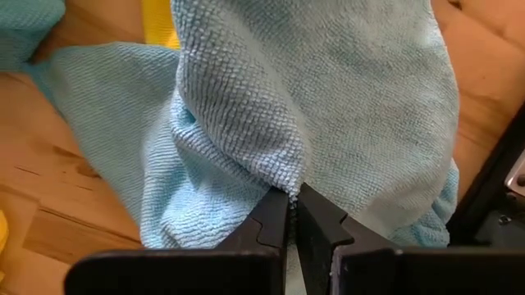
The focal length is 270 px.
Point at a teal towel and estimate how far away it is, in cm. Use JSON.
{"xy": [329, 106], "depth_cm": 12.7}
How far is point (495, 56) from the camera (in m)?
0.20
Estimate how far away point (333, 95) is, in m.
0.13
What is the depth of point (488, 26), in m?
0.20
